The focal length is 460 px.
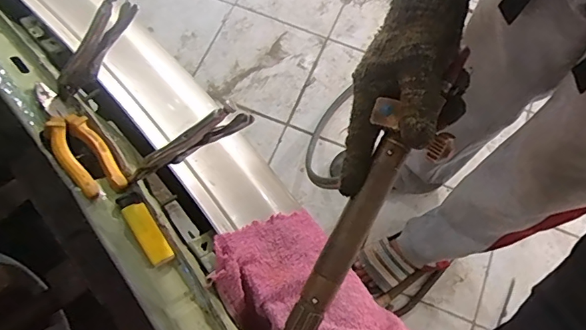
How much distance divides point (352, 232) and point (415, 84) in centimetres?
12.5

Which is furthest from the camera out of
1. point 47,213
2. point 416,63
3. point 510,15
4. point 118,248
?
point 510,15

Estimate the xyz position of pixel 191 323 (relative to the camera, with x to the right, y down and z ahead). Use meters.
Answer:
(-0.095, 0.149, 0.438)

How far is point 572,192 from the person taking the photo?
65.1 centimetres

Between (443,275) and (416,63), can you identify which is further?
(443,275)

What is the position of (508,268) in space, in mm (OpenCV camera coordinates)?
(542, 261, 1170)

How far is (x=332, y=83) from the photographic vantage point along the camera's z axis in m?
1.36

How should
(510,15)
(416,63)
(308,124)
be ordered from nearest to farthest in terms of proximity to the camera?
(416,63)
(510,15)
(308,124)

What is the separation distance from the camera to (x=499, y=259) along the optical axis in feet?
3.85

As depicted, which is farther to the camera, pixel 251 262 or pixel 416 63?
pixel 251 262

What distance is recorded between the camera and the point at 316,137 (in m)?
1.27

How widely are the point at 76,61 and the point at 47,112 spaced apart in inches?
2.57

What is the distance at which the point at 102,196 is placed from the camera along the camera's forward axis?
472mm

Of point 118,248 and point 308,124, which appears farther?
point 308,124

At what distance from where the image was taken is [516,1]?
577mm

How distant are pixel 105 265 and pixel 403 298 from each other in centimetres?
80.9

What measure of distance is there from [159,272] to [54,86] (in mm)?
257

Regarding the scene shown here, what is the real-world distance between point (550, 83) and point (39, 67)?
27.56 inches

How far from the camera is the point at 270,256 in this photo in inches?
19.94

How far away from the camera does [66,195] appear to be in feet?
1.77

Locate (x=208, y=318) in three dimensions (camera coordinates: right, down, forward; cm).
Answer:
(-8.1, 14.8, 44.6)

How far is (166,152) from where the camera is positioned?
451mm

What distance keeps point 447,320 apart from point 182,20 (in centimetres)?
116.4
